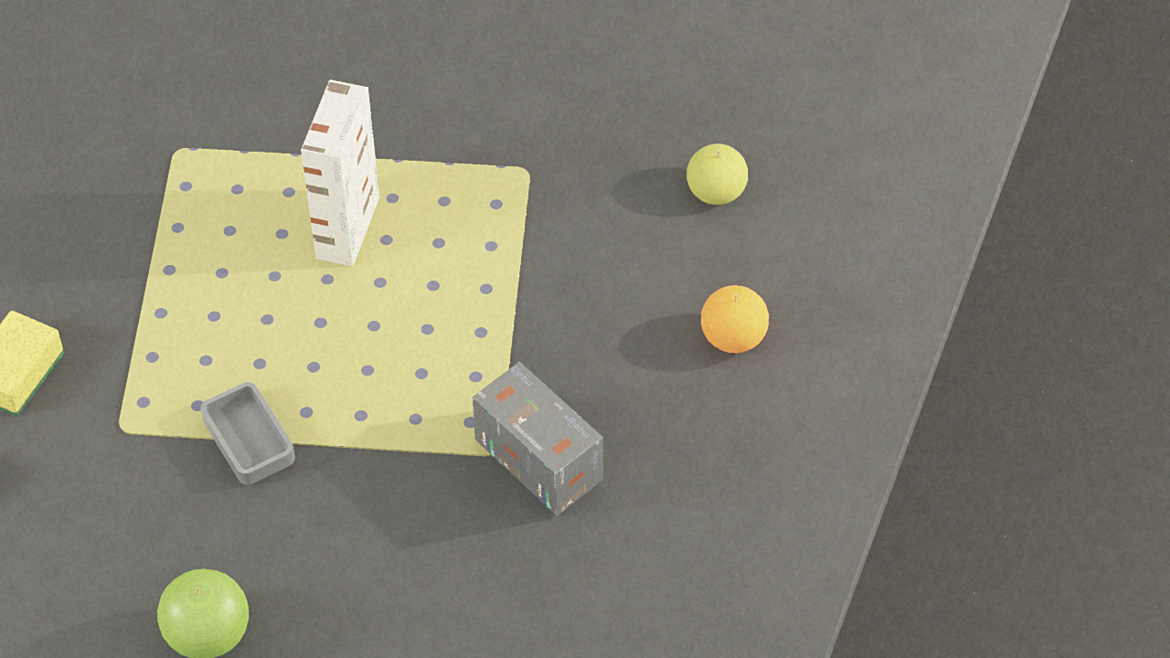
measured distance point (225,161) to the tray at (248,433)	1.1 ft.
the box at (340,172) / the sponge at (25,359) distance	1.2 ft.
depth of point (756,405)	9.3 ft.
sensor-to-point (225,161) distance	9.9 ft.
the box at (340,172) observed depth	9.2 ft.
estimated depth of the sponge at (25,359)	9.3 ft.
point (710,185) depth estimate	9.7 ft.
